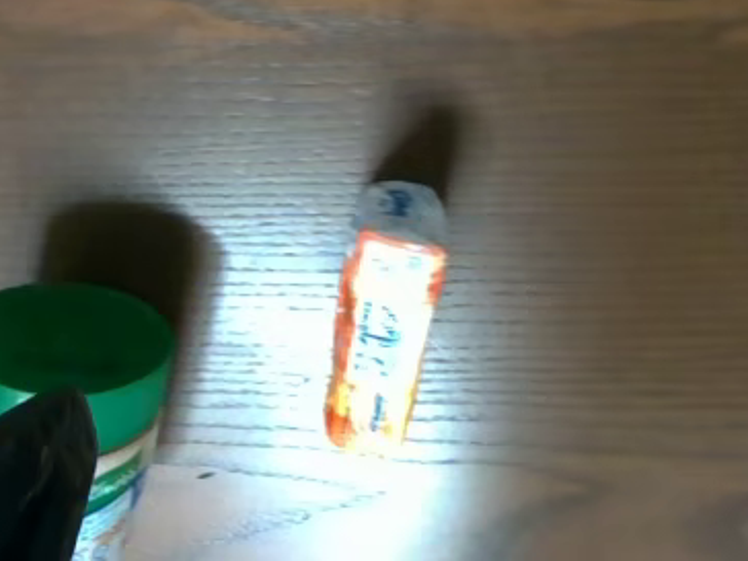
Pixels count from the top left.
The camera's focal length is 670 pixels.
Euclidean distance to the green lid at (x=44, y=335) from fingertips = 163 mm
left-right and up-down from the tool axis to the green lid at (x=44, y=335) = 117 mm left, 58 mm down
